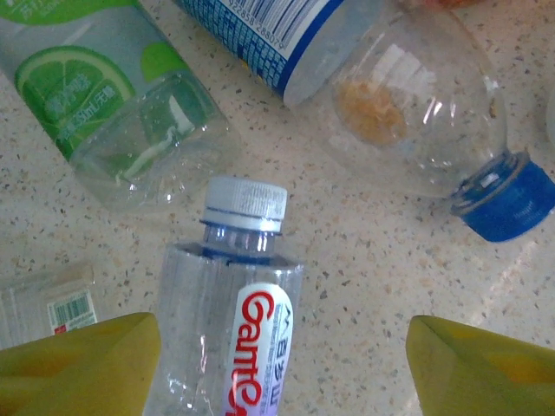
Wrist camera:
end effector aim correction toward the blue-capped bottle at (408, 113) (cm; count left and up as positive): -4, +5
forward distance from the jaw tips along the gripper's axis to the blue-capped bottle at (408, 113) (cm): 5
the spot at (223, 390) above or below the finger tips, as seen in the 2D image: below
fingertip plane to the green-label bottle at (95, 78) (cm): 5
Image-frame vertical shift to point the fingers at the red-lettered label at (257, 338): down
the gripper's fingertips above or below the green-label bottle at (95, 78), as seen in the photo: below
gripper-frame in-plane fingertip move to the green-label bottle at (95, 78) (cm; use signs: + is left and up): +6, +6
